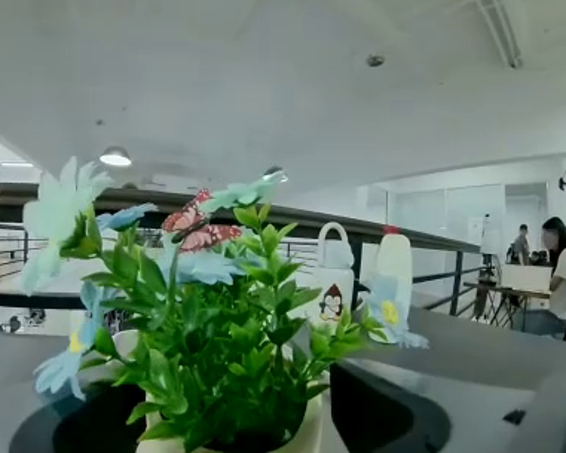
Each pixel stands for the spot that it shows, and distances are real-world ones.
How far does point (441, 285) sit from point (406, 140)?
3.058 meters

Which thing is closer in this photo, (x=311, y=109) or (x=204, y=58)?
(x=204, y=58)

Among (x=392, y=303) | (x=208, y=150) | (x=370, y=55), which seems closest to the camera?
(x=392, y=303)

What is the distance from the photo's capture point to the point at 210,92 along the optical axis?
3544mm

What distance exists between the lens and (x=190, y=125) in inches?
172.57

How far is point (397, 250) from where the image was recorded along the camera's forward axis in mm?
411

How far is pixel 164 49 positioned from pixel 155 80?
0.690 meters

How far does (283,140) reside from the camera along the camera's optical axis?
17.080 feet

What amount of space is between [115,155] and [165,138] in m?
2.089

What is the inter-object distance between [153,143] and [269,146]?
2826mm

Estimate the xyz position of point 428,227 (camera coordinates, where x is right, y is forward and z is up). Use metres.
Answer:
(3.410, 4.945, 0.023)

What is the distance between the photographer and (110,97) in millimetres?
3016

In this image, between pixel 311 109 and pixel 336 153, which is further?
pixel 336 153

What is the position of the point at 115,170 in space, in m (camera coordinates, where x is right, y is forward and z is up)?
(-4.510, 5.084, 1.676)

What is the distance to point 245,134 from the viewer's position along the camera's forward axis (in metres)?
4.944

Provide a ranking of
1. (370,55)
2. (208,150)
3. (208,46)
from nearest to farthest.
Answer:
1. (370,55)
2. (208,46)
3. (208,150)

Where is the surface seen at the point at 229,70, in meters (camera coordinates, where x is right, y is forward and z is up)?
(-0.750, 3.112, 2.457)

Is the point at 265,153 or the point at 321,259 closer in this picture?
the point at 321,259

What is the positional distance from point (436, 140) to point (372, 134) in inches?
46.25

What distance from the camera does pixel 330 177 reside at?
16.349ft

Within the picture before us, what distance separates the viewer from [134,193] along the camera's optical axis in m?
0.386

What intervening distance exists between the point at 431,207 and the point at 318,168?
280.0 cm

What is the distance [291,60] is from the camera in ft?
9.825
